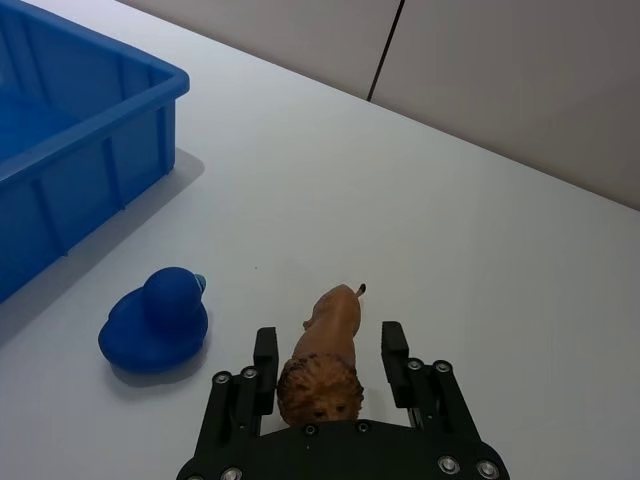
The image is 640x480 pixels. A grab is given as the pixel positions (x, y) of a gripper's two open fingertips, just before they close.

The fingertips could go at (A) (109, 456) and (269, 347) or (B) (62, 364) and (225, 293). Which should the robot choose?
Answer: B

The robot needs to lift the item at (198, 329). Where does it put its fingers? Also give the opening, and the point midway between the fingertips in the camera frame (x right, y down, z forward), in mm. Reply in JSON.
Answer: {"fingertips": [[83, 320], [224, 339]], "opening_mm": 68, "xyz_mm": [-80, 44, 194]}

